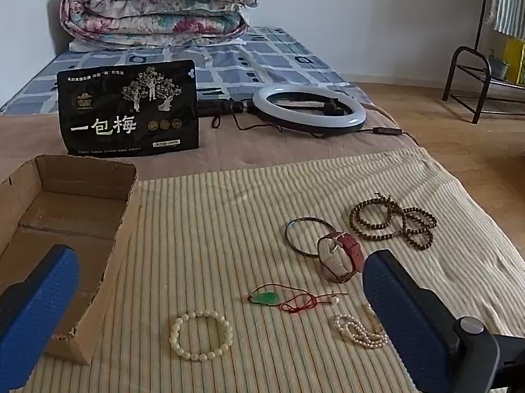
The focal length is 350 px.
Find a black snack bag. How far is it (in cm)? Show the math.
Location: (124, 108)
Edges: (58, 115), (196, 105)
Size in pixels = √((196 − 58)² + (115 − 105)²) = 138 px
Actual size ≈ 23.5 cm
Distance = focal length × actual size ÷ size in pixels = 350 × 23.5 ÷ 138 = 59.6 cm
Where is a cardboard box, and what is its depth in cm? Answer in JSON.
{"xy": [80, 204], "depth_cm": 44.8}
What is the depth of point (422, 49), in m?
1.868
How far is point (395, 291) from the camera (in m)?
0.082
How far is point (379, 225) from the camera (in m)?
0.425
